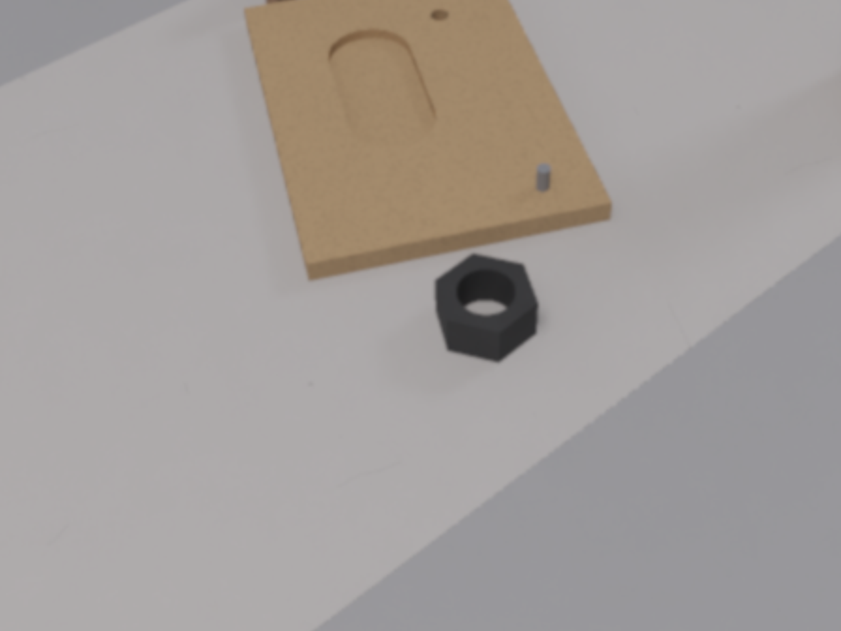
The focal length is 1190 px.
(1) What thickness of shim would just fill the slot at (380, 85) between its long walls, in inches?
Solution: 1.4 inches.
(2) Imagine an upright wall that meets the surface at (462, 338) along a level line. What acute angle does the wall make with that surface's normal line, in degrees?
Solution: 90°.
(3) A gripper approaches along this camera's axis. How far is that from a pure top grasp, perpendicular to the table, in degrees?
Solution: 40°.
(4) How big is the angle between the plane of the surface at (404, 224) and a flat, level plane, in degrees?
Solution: 0°.
